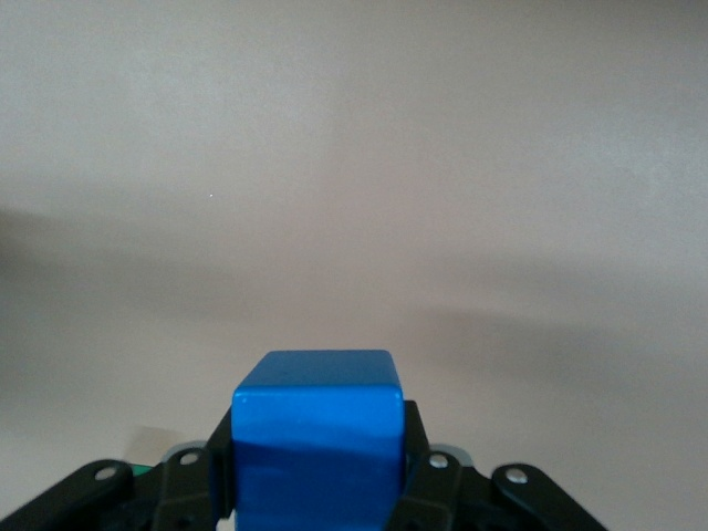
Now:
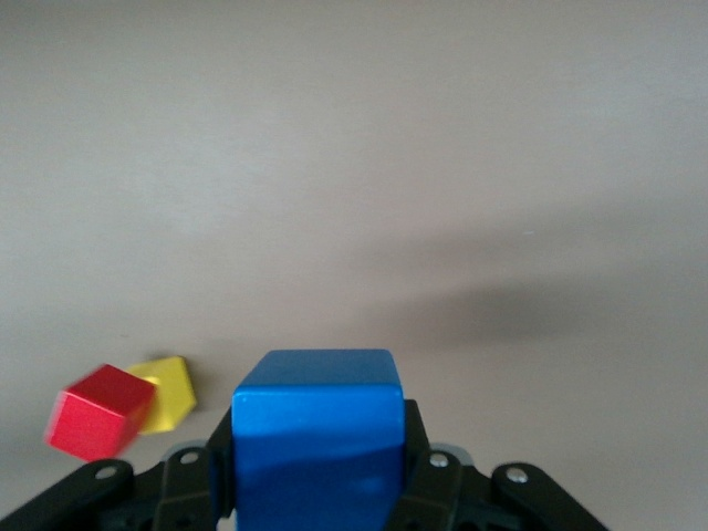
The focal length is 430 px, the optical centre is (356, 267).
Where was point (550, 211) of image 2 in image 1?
[229, 185]
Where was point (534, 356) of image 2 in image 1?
[192, 303]
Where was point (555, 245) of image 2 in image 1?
[227, 215]
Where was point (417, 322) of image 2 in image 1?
[103, 241]
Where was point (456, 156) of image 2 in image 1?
[162, 110]
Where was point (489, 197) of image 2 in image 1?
[182, 155]
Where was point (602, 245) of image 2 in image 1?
[265, 229]
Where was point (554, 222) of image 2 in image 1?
[231, 196]
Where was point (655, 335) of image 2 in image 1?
[292, 320]
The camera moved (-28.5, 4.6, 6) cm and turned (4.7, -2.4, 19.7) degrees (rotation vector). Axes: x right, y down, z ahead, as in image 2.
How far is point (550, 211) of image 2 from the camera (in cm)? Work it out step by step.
In image 1: (229, 185)
Lens distortion: small
With the camera's turn undone = (229, 185) rotated by (-4.7, 2.4, -19.7) degrees = (235, 265)
Parallax in x = 235 - 550 = -315 px
Pixels from centre = 235 - 356 = -121 px
Depth = (focal length × move right - pixels from centre × move ahead) / parallax = (430 × (-28.5) - (-121) × 6) / (-315) = (-12255 - (-726)) / (-315) = -11529 / (-315) = 36.6 cm
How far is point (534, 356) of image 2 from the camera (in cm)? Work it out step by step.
In image 1: (192, 303)
Lens distortion: small
With the camera's turn undone = (192, 303) rotated by (-4.7, 2.4, -19.7) degrees = (237, 388)
Parallax in x = 237 - 534 = -297 px
Pixels from centre = 237 - 356 = -119 px
Depth = (focal length × move right - pixels from centre × move ahead) / parallax = (430 × (-28.5) - (-119) × 6) / (-297) = (-12255 - (-714)) / (-297) = -11541 / (-297) = 38.9 cm
